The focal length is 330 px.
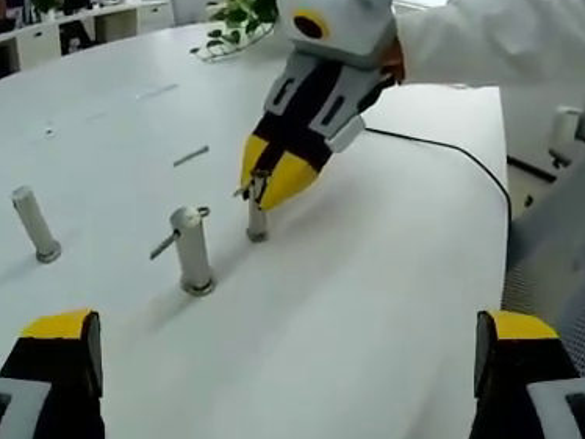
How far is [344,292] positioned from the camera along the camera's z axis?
0.787ft

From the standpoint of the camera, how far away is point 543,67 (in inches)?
8.50

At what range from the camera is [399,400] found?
17.6 cm

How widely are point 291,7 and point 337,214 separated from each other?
18.7 cm

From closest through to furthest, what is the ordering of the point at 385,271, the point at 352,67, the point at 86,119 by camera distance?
the point at 352,67
the point at 385,271
the point at 86,119

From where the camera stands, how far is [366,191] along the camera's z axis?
339 millimetres

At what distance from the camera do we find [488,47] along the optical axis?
0.21m

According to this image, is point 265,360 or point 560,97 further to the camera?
point 560,97

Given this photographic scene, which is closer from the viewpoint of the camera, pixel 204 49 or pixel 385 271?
pixel 385 271

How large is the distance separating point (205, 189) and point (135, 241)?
9.3 centimetres

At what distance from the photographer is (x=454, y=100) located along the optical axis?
62.1 cm

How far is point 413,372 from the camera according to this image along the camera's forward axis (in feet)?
0.63

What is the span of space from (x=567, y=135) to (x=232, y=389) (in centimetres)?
216.9

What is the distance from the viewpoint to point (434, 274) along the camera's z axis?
25.7 centimetres

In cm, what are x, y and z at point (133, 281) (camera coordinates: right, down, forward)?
(-11.8, 5.0, 22.7)

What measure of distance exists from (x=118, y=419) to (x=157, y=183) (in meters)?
0.24

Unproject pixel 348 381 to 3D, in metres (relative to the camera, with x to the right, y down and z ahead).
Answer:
(0.034, 0.102, 0.187)

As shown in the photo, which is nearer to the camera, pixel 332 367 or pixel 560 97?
pixel 332 367

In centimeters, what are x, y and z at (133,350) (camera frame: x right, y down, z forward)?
(-10.0, 8.8, 18.5)

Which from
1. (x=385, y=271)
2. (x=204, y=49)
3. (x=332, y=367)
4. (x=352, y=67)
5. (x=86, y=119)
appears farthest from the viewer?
(x=204, y=49)

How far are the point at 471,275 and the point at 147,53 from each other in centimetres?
88.4

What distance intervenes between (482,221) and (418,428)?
23.4cm

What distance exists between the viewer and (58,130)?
393 millimetres
